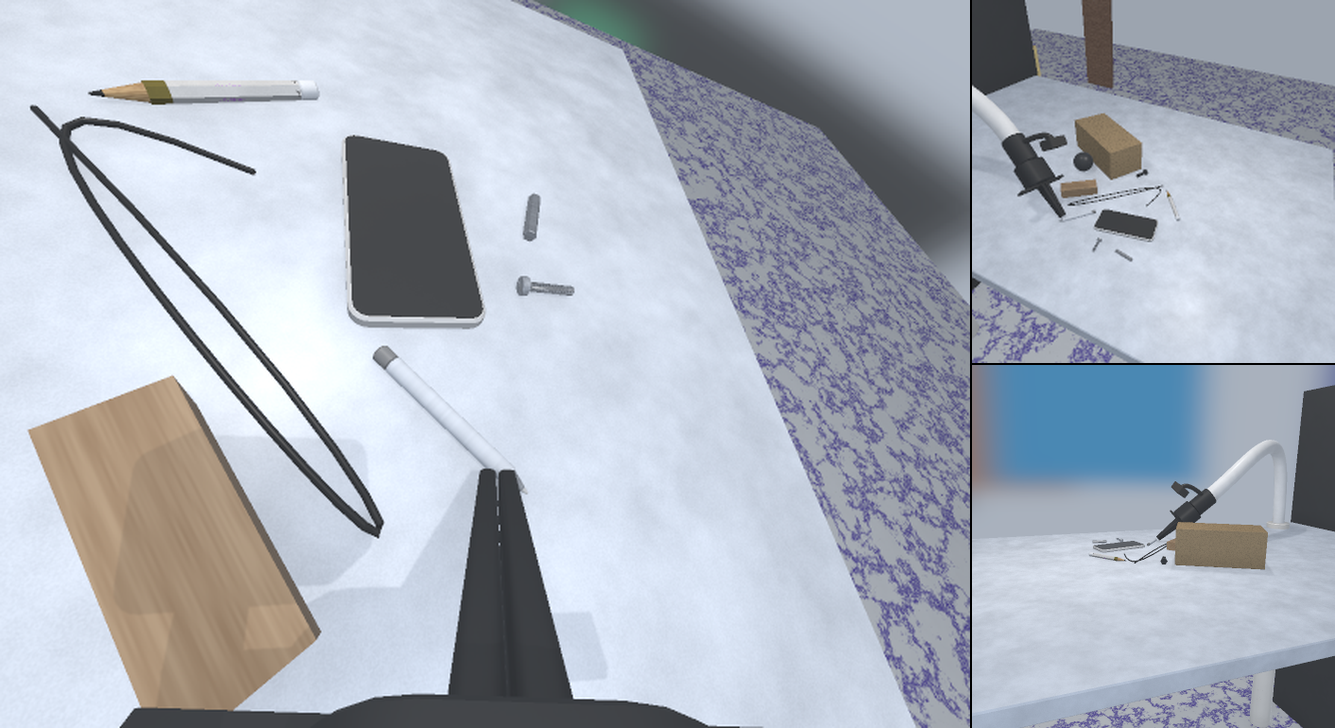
The camera sees the pen at (443, 412) at a depth of 16.2cm.
Measured from the camera, the surface at (384, 389) is 16.9cm away.
The distance from the camera to the surface at (240, 173) is 20.4cm.
